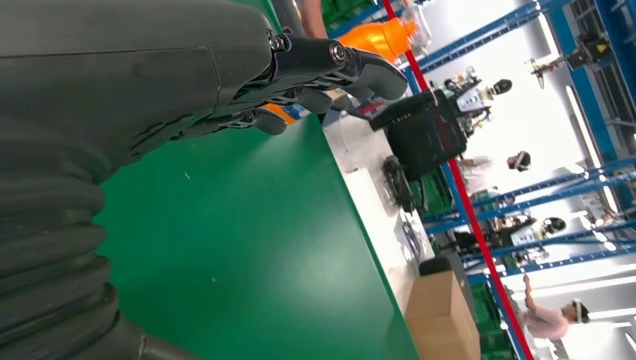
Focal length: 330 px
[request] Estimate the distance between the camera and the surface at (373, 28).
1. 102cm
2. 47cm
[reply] 2
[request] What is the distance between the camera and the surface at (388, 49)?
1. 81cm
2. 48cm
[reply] 2
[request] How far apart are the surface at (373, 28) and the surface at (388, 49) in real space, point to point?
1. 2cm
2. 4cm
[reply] 2
